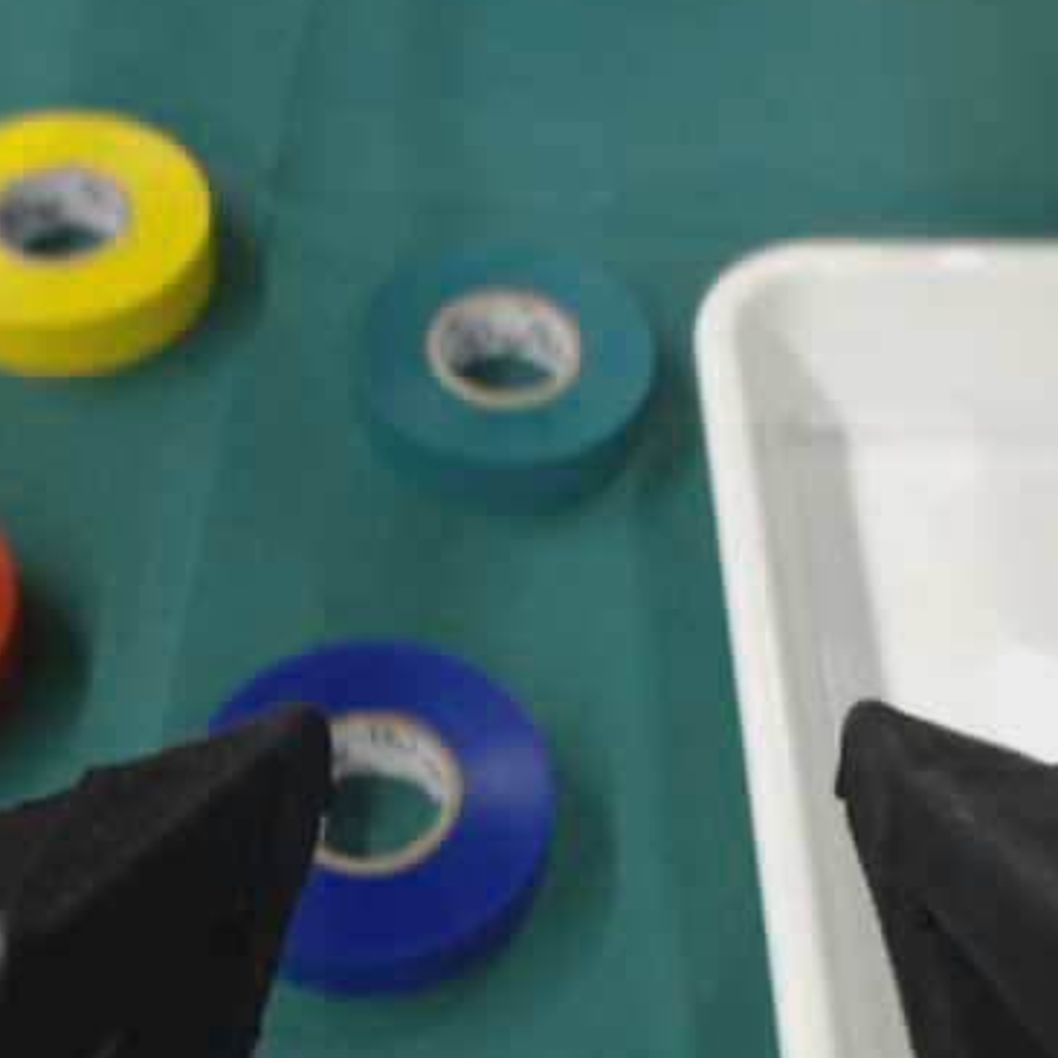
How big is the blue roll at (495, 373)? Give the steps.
Actual span ≈ 6.7 cm
Edges: (366, 338), (637, 412)
Apparent span = √((637 - 366)² + (412 - 338)²) = 281 px
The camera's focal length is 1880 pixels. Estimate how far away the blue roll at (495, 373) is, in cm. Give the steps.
Depth = focal length × actual span / apparent span = 1880 × 6.7 / 281 = 44.8 cm
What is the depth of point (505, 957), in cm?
37.9
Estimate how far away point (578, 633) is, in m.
0.425
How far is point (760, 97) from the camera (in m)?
0.534
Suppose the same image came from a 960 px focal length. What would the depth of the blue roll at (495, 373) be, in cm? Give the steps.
Depth = focal length × actual span / apparent span = 960 × 6.7 / 281 = 22.9 cm
